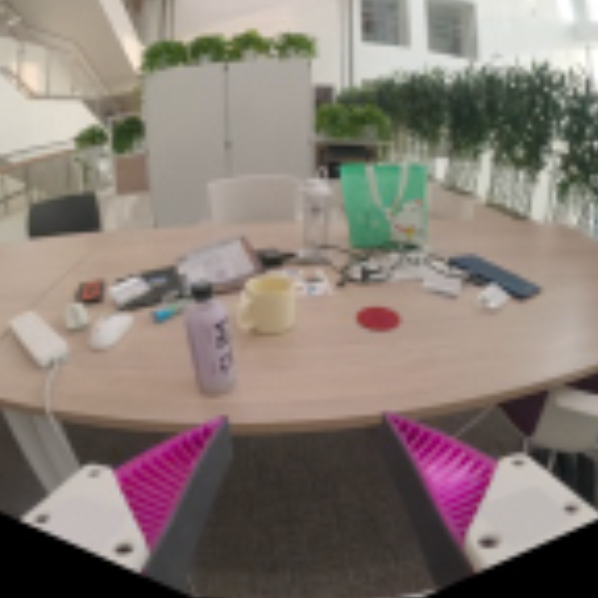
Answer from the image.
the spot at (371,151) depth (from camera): 3.37 meters
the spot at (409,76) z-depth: 3.97 meters
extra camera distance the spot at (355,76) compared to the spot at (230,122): 3.14 meters
